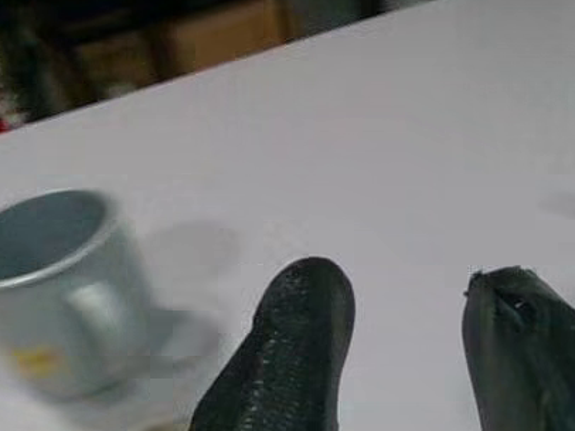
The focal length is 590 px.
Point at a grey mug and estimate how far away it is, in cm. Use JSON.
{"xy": [47, 274], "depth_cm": 24.3}
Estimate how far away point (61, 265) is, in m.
0.246
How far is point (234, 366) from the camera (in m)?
0.072
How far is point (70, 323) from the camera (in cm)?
25.9
